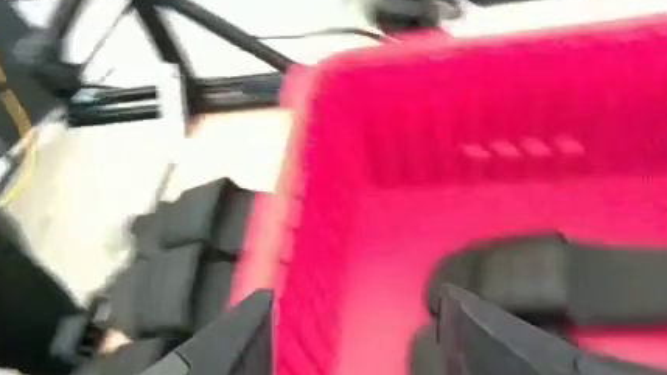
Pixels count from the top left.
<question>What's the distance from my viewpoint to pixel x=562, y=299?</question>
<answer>Roughly 0.443 m</answer>
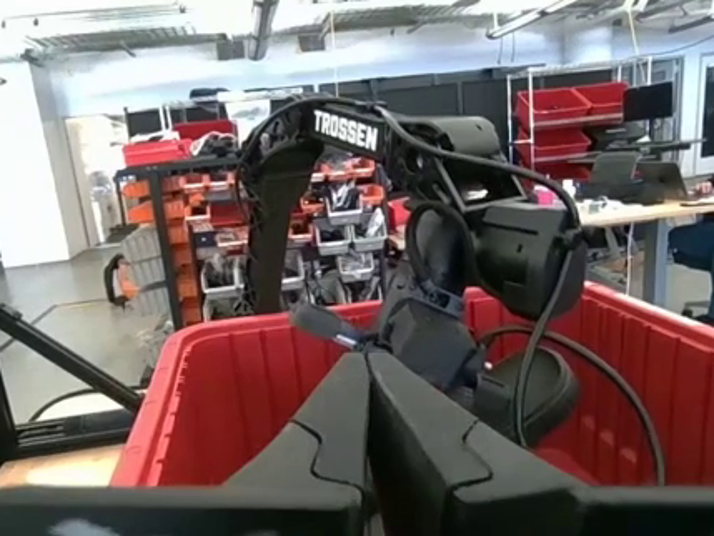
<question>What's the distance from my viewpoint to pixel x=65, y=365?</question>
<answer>Roughly 0.680 m</answer>
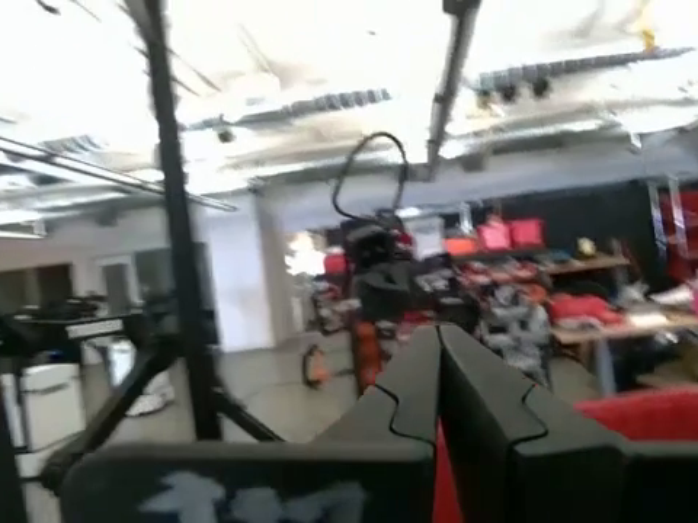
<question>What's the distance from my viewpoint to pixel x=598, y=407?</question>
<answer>Roughly 0.522 m</answer>
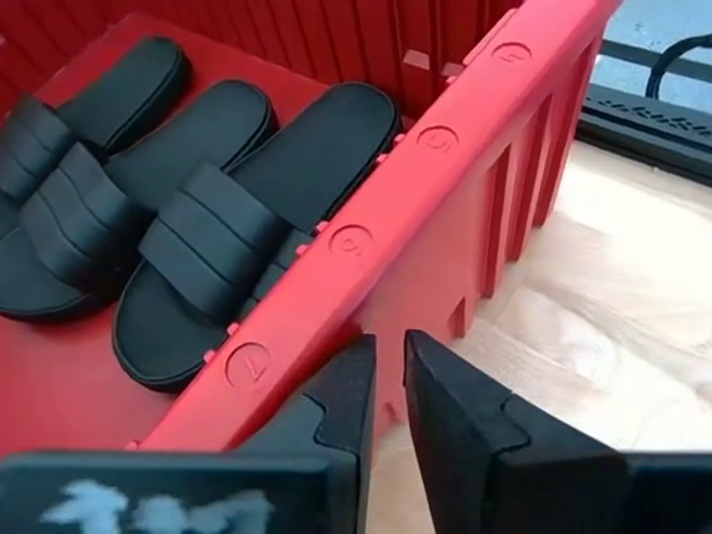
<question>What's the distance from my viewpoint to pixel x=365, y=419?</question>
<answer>Roughly 0.068 m</answer>
